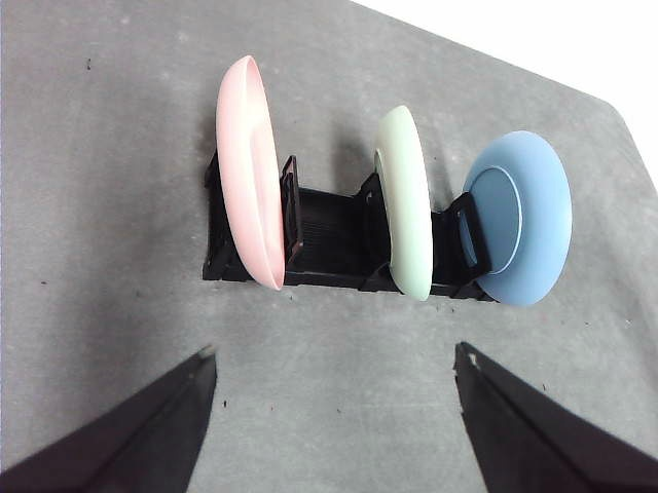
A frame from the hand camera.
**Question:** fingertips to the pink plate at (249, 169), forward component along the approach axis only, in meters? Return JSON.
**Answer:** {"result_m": 0.213}

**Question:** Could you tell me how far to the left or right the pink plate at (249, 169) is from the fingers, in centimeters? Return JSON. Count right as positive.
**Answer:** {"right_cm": -6.1}

